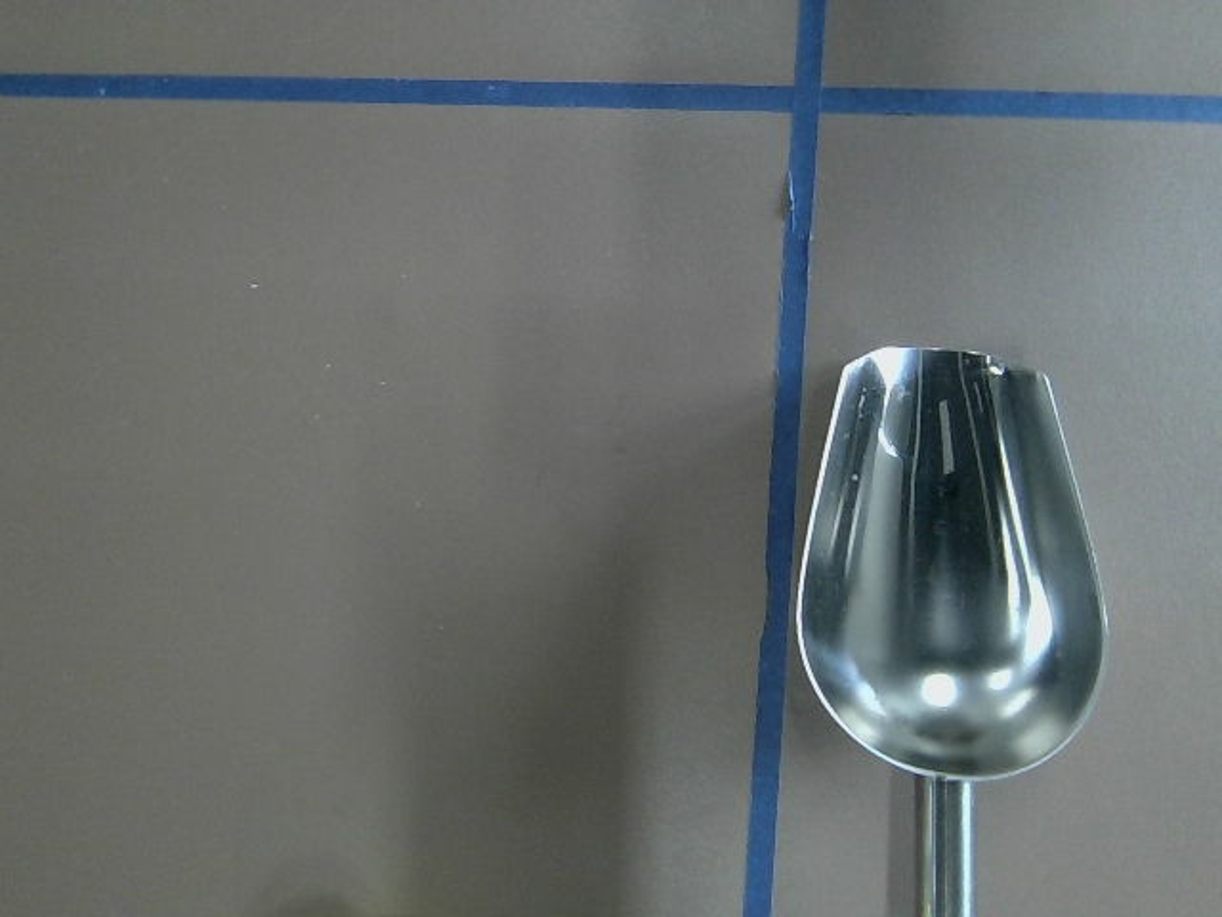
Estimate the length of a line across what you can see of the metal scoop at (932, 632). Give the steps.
Actual size ~ 10.1 cm
Edge pixels: (797, 632), (1104, 632)
Size in the image = 1104 - 797 = 307 px
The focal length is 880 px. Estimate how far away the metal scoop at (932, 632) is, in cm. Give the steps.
Distance = focal length * actual size / size in the image = 880 * 10.1 / 307 = 29.0 cm
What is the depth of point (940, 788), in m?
0.304
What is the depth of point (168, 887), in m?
0.347
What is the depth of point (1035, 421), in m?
0.313
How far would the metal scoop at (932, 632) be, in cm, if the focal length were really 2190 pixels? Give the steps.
Distance = focal length * actual size / size in the image = 2190 * 10.1 / 307 = 72.0 cm
